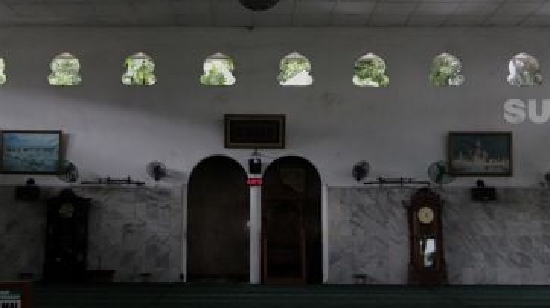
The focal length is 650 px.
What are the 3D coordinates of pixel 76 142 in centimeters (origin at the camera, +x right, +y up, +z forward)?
(-315, 18, 1023)

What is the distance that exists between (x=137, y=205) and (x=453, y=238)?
4.90m

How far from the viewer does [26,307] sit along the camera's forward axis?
12.7 feet

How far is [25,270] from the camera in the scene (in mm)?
9937

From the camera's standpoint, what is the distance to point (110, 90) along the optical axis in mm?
10328

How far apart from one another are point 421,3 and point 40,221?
6.61 metres

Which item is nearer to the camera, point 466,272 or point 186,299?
point 186,299

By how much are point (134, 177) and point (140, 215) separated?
61 centimetres

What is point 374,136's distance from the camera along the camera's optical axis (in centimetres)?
1039

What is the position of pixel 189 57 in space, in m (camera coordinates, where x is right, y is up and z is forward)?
(-1.39, 1.58, 10.45)

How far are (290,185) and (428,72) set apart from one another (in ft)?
9.48

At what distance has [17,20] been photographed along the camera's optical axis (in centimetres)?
993

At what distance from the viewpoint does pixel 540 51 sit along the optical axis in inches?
417

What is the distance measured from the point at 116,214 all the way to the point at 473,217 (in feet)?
18.1

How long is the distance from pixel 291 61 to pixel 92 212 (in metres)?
3.98

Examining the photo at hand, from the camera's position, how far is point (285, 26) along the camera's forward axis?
34.2 ft

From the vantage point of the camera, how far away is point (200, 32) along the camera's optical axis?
10.5m

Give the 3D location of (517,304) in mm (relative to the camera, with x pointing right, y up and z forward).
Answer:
(2920, -1802, 8091)

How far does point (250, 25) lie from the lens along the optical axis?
33.9 ft

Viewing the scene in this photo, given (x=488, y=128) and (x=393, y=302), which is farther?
(x=488, y=128)
